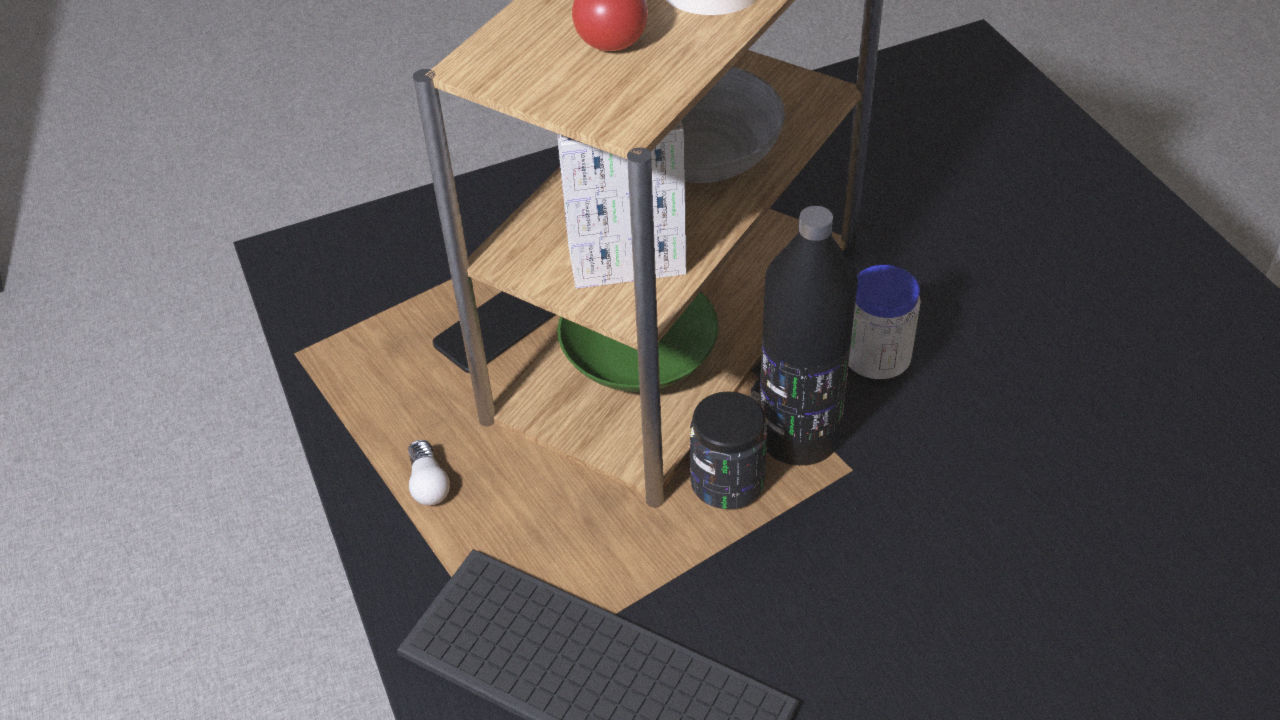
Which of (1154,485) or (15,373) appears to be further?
(15,373)

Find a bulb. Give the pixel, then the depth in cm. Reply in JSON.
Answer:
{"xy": [426, 475], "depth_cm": 139.0}

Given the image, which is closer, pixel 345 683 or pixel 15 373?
pixel 345 683

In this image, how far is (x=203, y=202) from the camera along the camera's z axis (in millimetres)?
2897

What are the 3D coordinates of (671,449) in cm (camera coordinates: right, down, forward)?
(3.4, 9.5, 144.3)

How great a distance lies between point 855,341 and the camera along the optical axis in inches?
58.33

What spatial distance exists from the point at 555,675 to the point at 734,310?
1.676ft

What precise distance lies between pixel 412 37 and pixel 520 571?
7.309ft

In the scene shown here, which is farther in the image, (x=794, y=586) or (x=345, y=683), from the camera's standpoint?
(x=345, y=683)

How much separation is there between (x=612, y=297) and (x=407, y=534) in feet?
1.108

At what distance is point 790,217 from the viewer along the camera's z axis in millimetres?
1685

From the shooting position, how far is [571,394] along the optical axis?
150.1cm

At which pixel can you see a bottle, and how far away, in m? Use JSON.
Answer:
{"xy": [807, 342], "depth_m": 1.293}

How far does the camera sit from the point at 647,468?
135.7 centimetres

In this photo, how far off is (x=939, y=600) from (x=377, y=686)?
108.3cm

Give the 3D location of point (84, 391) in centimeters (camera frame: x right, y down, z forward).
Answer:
(-104.1, 5.9, 254.0)

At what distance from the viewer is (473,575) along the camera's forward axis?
1334 mm

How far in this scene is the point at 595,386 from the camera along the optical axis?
59.34 inches

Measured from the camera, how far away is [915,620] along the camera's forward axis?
1.302m
